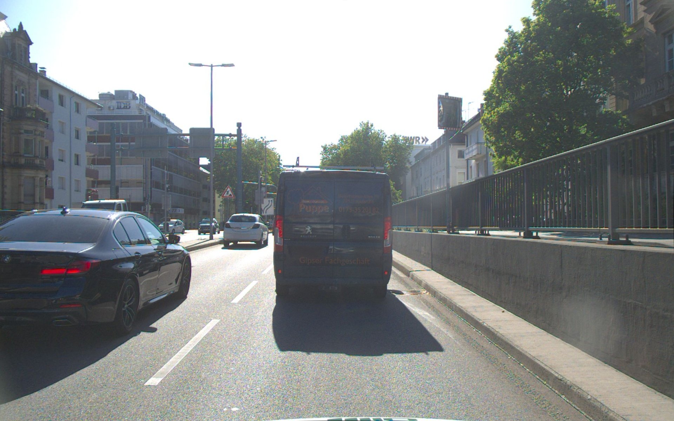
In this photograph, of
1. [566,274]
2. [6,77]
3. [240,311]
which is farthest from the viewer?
[6,77]

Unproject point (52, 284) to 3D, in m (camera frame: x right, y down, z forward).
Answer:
(-2.82, 0.72, 5.51)

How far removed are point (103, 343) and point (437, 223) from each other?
10.1 m

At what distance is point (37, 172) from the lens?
50069mm

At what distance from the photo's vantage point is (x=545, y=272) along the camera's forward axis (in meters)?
6.70

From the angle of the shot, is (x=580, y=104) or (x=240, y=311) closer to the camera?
(x=240, y=311)

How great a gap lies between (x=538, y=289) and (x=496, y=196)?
9.83 ft

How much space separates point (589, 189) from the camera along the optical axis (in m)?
6.34

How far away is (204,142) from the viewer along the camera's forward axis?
128 feet

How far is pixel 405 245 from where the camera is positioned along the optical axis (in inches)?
725

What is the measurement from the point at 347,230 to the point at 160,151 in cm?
3227

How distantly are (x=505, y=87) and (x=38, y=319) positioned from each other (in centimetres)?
2725

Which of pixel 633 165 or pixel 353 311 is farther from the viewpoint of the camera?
pixel 353 311

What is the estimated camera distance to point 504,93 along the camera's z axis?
102 ft

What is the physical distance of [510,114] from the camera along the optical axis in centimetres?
2862

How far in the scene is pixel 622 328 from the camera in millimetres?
5014

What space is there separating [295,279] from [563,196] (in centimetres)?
436

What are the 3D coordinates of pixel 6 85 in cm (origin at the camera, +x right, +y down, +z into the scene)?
(-2870, -987, 4839)

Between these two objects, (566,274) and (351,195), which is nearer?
(566,274)

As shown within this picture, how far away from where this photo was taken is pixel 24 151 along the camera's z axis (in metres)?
49.3

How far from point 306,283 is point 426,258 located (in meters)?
6.09

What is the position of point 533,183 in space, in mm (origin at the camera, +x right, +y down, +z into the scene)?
(2701, -322, 8030)

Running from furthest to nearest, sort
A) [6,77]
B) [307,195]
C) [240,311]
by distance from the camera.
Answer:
[6,77] → [307,195] → [240,311]
